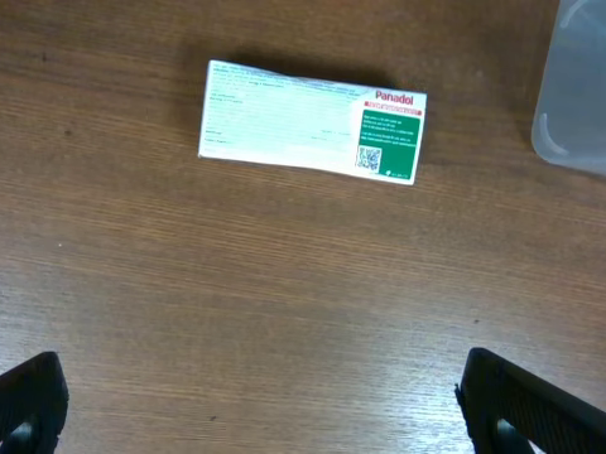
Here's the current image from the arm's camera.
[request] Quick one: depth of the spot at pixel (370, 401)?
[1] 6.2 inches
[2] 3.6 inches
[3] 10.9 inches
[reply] 3
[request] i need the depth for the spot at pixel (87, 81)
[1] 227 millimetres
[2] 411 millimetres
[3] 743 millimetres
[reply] 1
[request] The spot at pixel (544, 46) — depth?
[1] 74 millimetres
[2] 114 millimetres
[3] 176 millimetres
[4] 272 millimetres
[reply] 4
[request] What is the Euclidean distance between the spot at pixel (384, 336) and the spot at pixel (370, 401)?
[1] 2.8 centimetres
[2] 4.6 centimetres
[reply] 2
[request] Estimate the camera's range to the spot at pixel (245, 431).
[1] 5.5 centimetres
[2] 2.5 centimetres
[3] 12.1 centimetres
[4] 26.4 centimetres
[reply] 4
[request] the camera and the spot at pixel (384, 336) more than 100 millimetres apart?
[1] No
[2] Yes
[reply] 2
